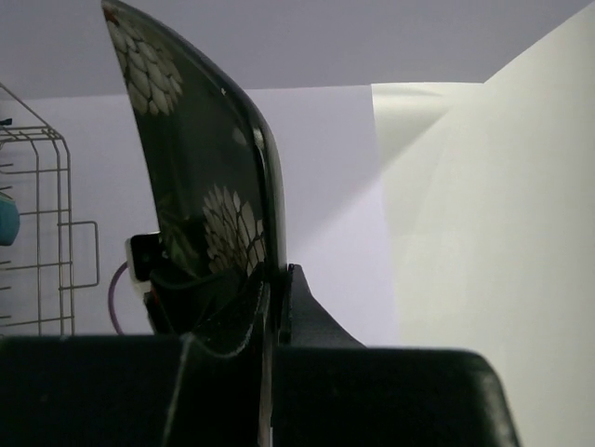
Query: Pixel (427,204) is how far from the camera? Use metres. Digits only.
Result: 1.009
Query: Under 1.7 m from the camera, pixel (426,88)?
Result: Yes
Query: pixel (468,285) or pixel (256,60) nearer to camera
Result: pixel (256,60)
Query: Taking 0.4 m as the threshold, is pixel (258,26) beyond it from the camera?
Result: Yes
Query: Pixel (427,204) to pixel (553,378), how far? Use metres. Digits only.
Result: 0.626
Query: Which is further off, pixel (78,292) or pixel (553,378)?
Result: pixel (553,378)
